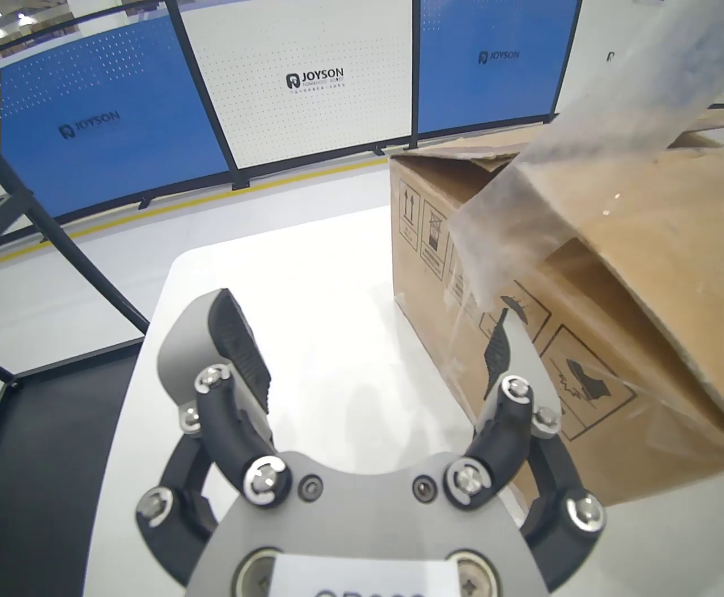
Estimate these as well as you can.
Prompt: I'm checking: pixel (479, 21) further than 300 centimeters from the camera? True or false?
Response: false

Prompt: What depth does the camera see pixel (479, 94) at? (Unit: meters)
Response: 2.145

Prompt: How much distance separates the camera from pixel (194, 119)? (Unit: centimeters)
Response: 175.5

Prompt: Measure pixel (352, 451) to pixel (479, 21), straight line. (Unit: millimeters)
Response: 2734

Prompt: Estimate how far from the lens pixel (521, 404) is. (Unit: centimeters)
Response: 7.6

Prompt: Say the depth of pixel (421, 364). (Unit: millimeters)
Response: 267

